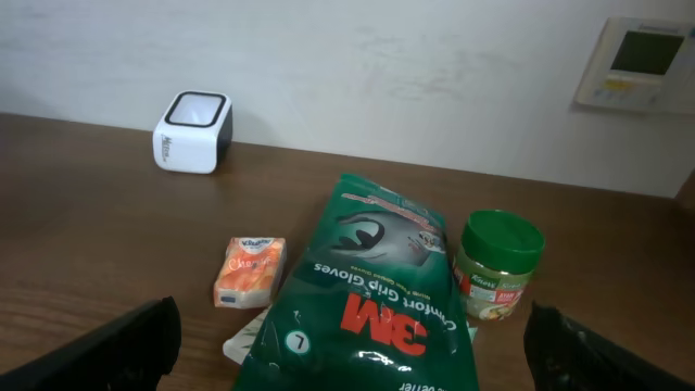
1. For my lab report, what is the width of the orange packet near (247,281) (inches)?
2.1 inches
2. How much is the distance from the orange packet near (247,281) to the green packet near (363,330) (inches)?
5.1 inches
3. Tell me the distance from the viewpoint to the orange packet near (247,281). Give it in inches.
12.0 inches
